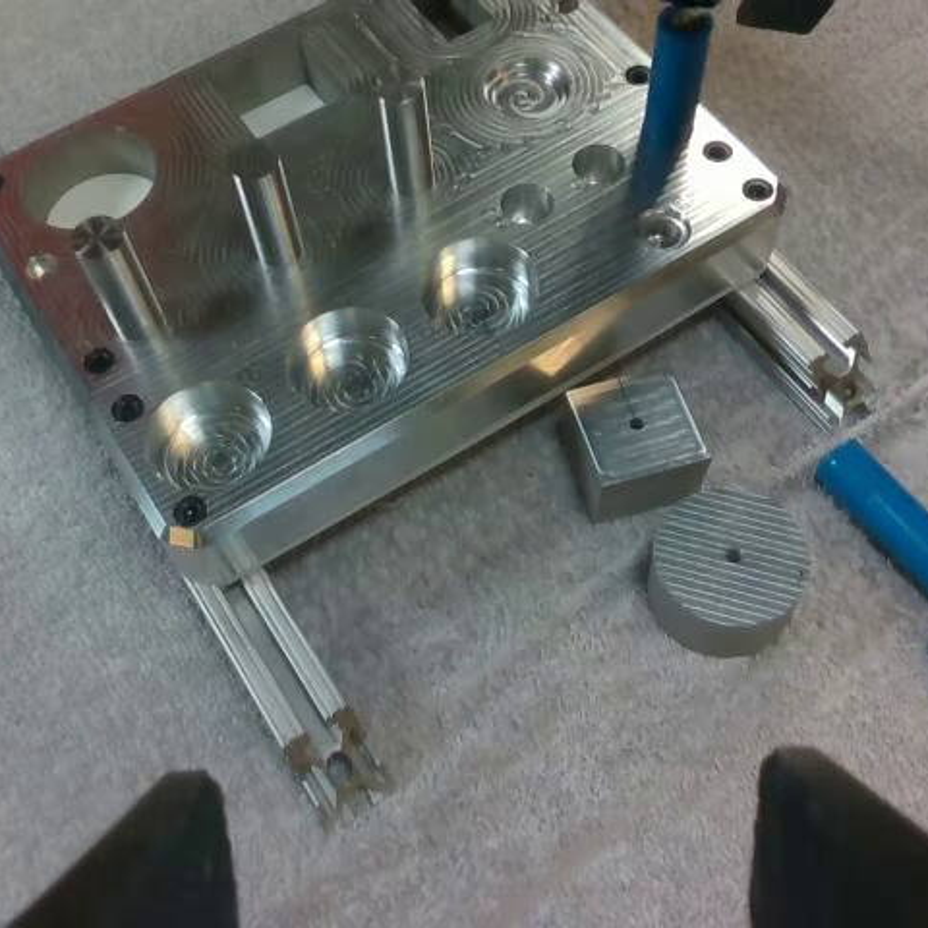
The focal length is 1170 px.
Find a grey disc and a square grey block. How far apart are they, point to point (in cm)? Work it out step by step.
Grey disc: pixel (731, 559), depth ≈ 37.7 cm
Square grey block: pixel (640, 455), depth ≈ 39.6 cm
Offset in the image plane ≈ 4.3 cm
Depth offset = 39.6 - 37.7 = 1.9 cm
Total distance = √(offset in the image plane² + depth offset²) = √(4.3² + 1.9²) = 4.7 cm
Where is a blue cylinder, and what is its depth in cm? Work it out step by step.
Location: (903, 530)
Opposite edges: (879, 546), (920, 505)
Size in pixels = √((920 - 879)² + (546 - 505)²) = 58 px
Physical size ≈ 1.9 cm
Depth = focal length × physical size / size in pixels = 1170 × 1.9 / 58 = 38.3 cm
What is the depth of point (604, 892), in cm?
35.8
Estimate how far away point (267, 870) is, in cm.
36.6
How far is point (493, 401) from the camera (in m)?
0.396
